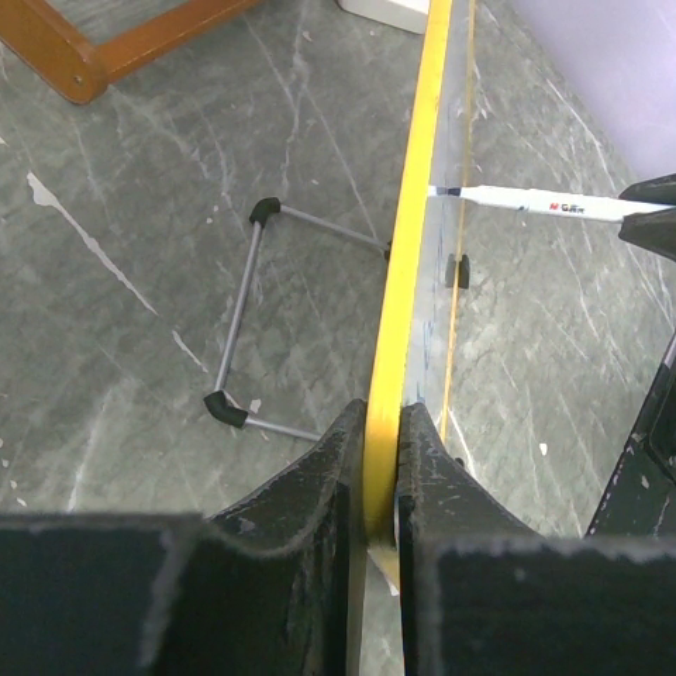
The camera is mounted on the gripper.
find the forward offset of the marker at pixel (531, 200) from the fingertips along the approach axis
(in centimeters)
12.5cm
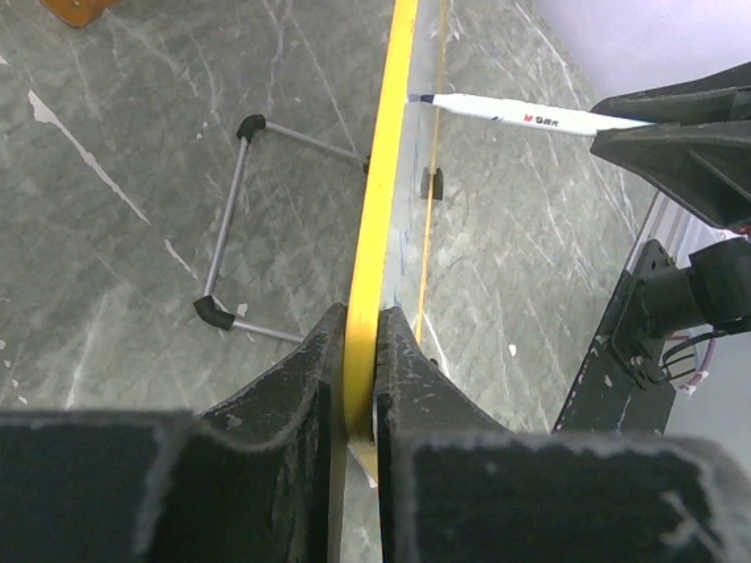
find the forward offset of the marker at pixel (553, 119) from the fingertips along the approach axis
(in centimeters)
10.9cm
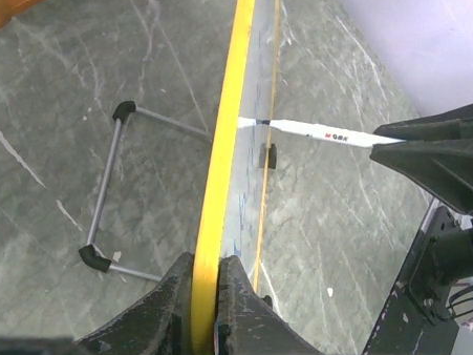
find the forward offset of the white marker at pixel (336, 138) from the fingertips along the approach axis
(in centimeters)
15.0cm
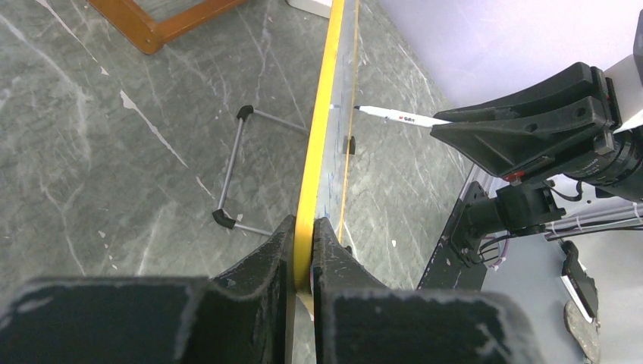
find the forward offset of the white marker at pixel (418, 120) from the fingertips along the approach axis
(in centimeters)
16.1cm
